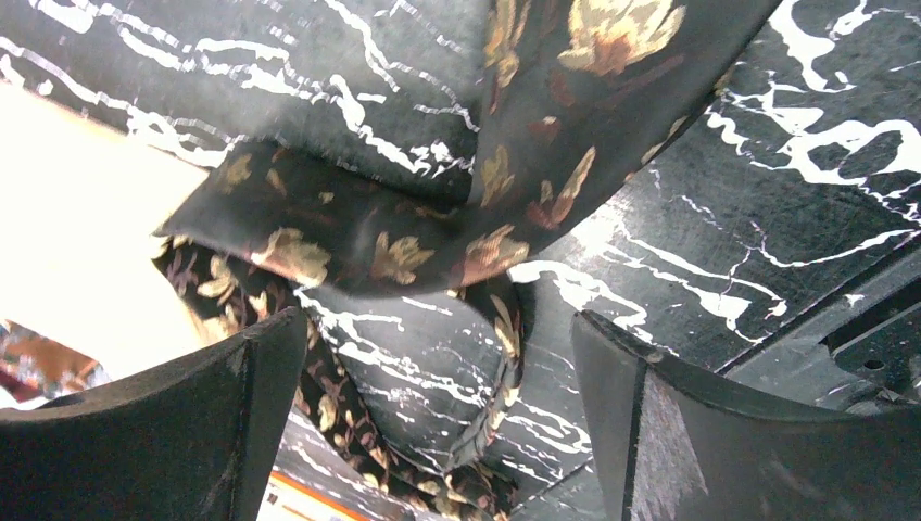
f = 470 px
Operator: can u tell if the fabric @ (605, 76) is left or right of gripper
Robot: The fabric @ (605, 76)? right.
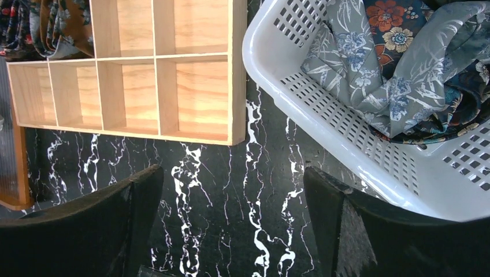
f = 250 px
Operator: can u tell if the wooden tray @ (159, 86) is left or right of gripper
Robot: The wooden tray @ (159, 86)? left.
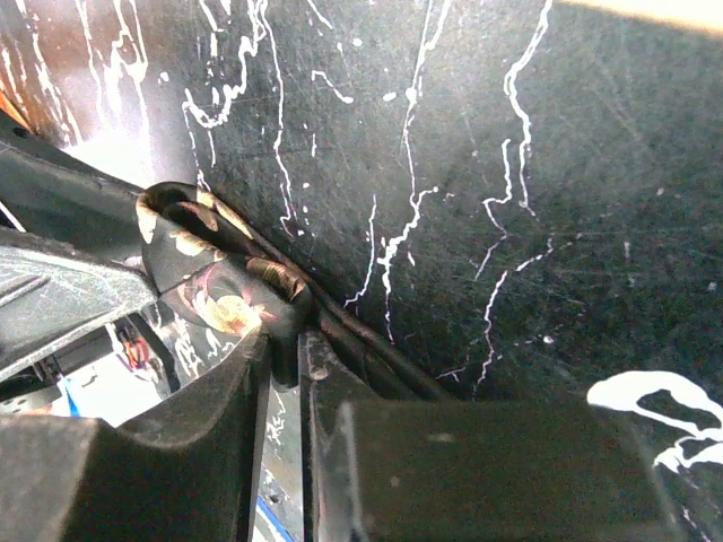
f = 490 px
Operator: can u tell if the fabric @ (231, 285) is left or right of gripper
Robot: The fabric @ (231, 285)? left.
